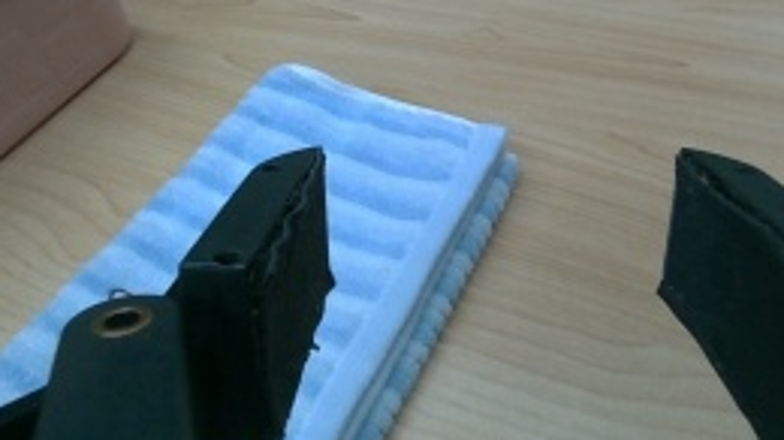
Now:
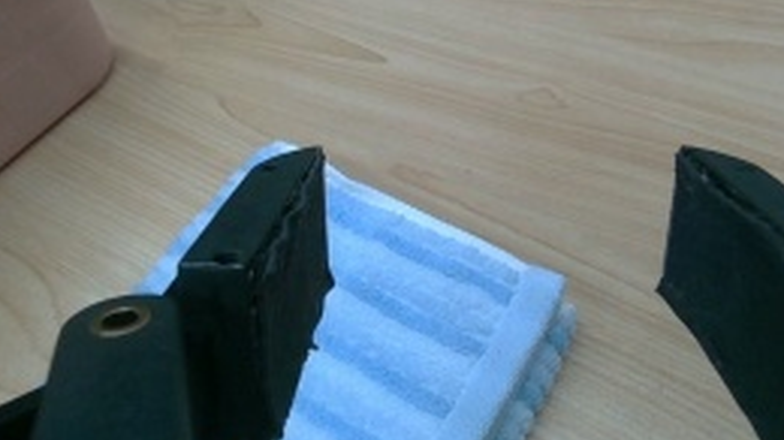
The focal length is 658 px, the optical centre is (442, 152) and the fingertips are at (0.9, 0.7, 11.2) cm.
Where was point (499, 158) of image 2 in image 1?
[453, 75]
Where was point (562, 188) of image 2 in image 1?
[504, 90]
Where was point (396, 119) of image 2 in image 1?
[370, 56]
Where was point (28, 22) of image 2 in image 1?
out of view
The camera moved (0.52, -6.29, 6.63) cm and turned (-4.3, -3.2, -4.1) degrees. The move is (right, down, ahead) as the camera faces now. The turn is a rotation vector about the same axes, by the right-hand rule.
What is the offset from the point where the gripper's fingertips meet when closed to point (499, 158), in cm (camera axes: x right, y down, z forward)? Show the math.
In image 1: (453, 75)
Lens distortion: small
Without the rotation = (453, 75) rotated by (4.3, 3.2, 4.1) degrees = (498, 26)
Shift in y = 26 - 158 = -132 px
Pixels from centre = 26 - 152 = -126 px
Depth = (focal length · move down - pixels from centre · move ahead) / shift = (658 · (-6.29) - (-126) · 6.63) / (-132) = (-4138.82 - (-835.38)) / (-132) = -3303.44 / (-132) = 25.0 cm
Right of the camera = (x - centre x) · depth / focal length = (499 - 442) · 25.0 / 658 = 2.2 cm
Down from the camera = (y - centre y) · depth / focal length = (158 - 152) · 25.0 / 658 = 0.2 cm
From the fingertips = (right, down, depth) - fingertips = (2.2, 0.2, 25.0) - (0.9, 0.7, 11.2) = (1.3, -0.5, 13.8) cm
Between the fingers? no
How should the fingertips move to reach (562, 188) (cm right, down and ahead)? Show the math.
In image 1: (504, 90)
Lens distortion: small
Without the rotation = (504, 90) rotated by (4.3, 3.2, 4.1) degrees = (548, 45)
Shift in y = 45 - 188 = -143 px
Pixels from centre = 45 - 152 = -107 px
Depth = (focal length · move down - pixels from centre · move ahead) / shift = (658 · (-6.29) - (-107) · 6.63) / (-143) = (-4138.82 - (-709.41)) / (-143) = -3429.41 / (-143) = 24.0 cm
Right of the camera = (x - centre x) · depth / focal length = (562 - 442) · 24.0 / 658 = 4.4 cm
Down from the camera = (y - centre y) · depth / focal length = (188 - 152) · 24.0 / 658 = 1.3 cm
From the fingertips = (right, down, depth) - fingertips = (4.4, 1.3, 24.0) - (0.9, 0.7, 11.2) = (3.5, 0.6, 12.8) cm
Between the fingers? no
